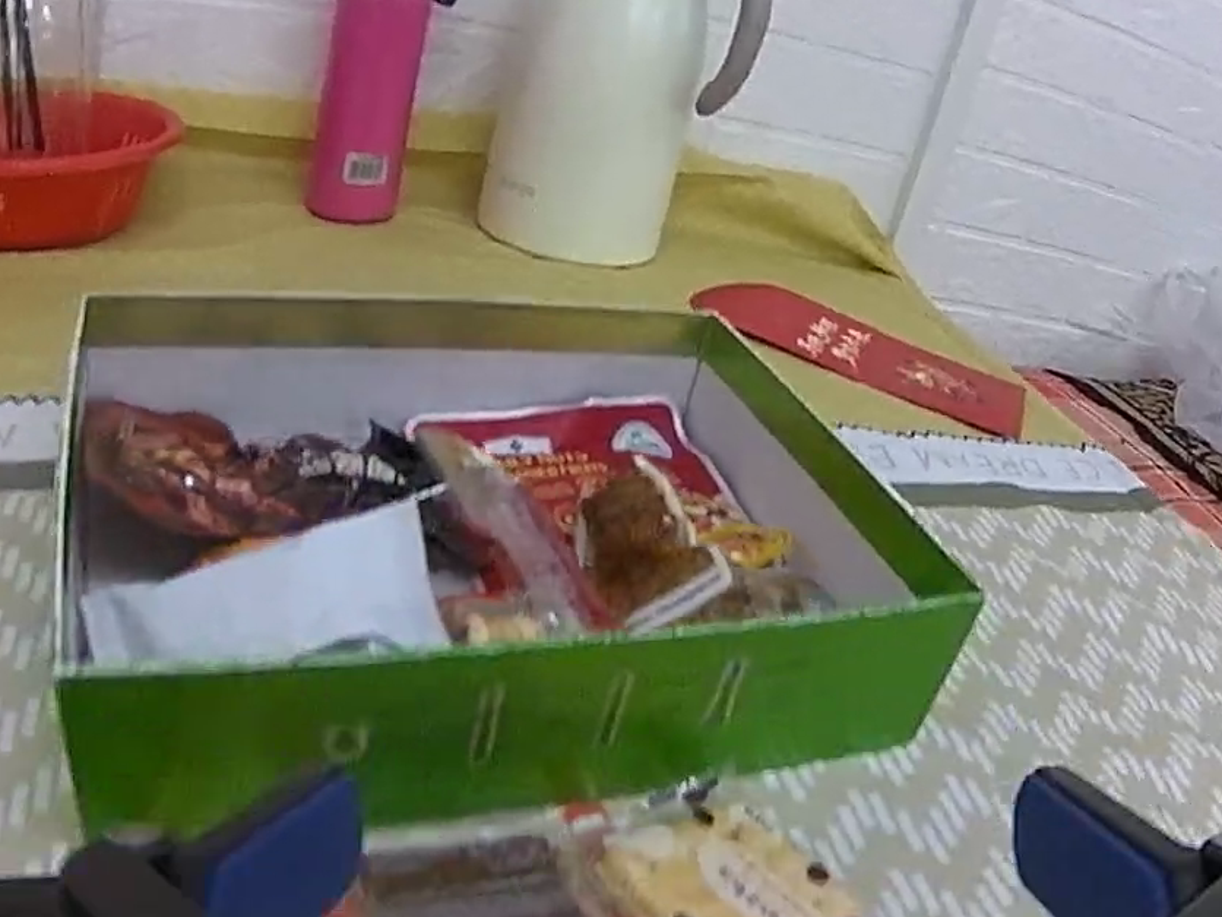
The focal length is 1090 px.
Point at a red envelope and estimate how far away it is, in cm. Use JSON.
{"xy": [864, 360], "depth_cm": 68.9}
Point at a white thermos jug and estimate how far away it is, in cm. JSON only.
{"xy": [623, 84], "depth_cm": 65.8}
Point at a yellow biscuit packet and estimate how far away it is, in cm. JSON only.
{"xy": [730, 916], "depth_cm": 27.6}
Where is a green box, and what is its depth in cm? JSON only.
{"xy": [525, 696], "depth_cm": 27.7}
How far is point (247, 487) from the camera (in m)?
0.353
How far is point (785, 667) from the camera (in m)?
0.319
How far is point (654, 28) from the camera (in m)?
0.644
